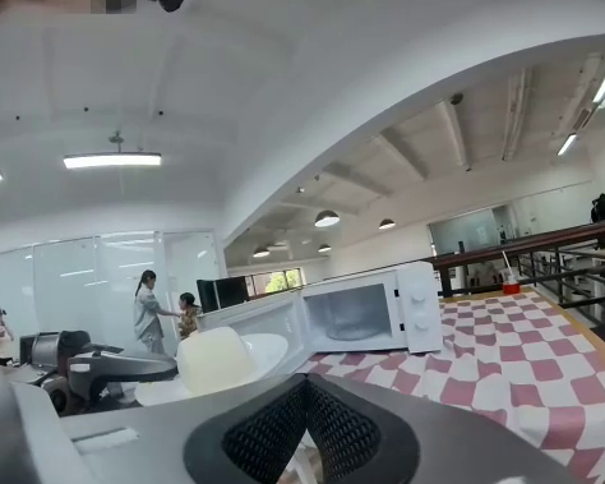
**Question:** Estimate how far the surface at x=161, y=178 lies from the surface at x=248, y=121 in the physical scene. Report lengths in cm. Round it. Answer in JSON.
**Answer:** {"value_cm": 186}

**Question:** Looking at this photo, what's the depth of the surface at x=193, y=224? Report lengths in cm. Round it. Answer in JSON.
**Answer:** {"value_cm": 330}

**Question:** Find the depth of the microwave at x=365, y=308. Report lengths in cm. Round it. Answer in JSON.
**Answer:** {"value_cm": 60}

**Question:** Who's closer to the camera, the surface at x=213, y=225 or the surface at x=248, y=121? Answer in JSON.
**Answer:** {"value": "surface at x=248, y=121"}

